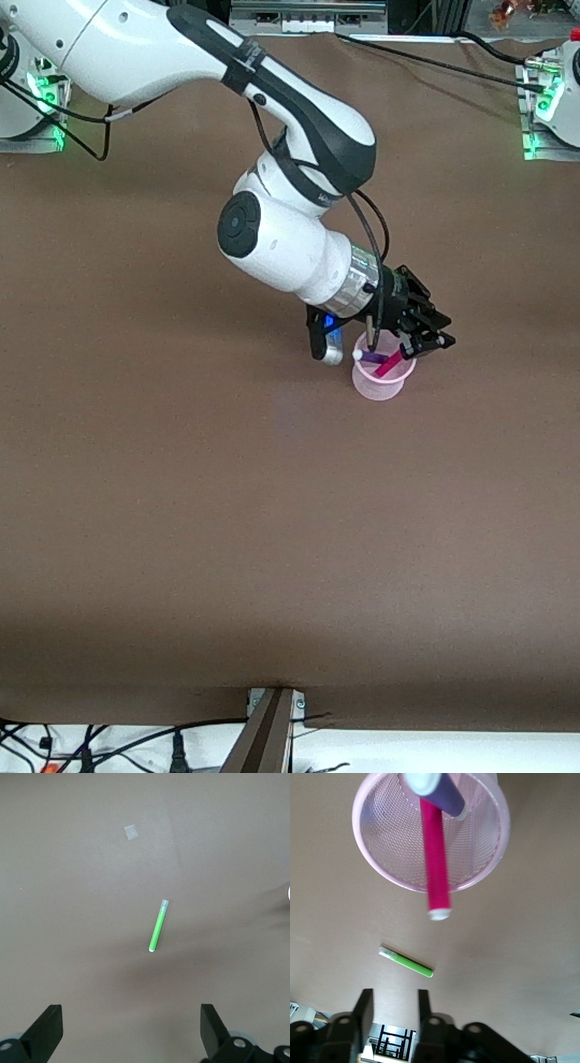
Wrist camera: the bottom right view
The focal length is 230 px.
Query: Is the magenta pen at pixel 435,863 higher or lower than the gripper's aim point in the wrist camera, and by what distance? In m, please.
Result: Up by 0.096 m.
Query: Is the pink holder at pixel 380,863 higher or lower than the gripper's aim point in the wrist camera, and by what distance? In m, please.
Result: Up by 0.098 m.
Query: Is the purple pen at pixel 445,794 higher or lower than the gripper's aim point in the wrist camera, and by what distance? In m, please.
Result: Up by 0.123 m.
